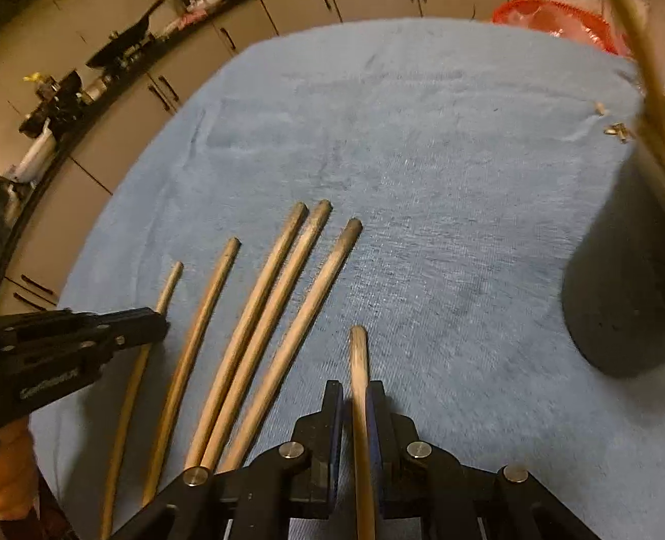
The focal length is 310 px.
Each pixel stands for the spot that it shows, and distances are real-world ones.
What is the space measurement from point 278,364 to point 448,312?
84 millimetres

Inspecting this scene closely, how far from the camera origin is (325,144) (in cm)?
22.0

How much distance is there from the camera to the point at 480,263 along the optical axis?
14.2cm

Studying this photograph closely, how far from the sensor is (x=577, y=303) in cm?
10.4

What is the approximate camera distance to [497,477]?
57 millimetres

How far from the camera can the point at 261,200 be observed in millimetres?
210

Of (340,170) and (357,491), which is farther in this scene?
(340,170)

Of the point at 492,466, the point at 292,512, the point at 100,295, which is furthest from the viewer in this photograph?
the point at 100,295

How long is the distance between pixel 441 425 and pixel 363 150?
17.6cm

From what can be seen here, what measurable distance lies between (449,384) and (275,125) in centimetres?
24.7

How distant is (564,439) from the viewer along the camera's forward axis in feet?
0.299

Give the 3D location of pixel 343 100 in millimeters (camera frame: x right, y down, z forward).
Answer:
(8, -150, 246)

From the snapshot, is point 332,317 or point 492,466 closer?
point 492,466

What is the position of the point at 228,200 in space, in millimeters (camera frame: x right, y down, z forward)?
(-79, -54, 224)

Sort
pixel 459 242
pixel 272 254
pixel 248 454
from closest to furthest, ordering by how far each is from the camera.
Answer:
1. pixel 248 454
2. pixel 459 242
3. pixel 272 254

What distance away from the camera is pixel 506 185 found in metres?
0.159

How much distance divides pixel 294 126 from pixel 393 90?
91 millimetres

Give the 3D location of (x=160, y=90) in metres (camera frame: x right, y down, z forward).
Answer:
(-0.616, -0.664, 0.861)

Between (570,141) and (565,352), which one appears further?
(570,141)

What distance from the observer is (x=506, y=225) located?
0.148 meters

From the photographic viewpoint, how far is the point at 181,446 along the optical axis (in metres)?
0.142

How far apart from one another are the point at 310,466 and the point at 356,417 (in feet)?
0.173

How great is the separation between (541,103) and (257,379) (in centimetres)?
28.6
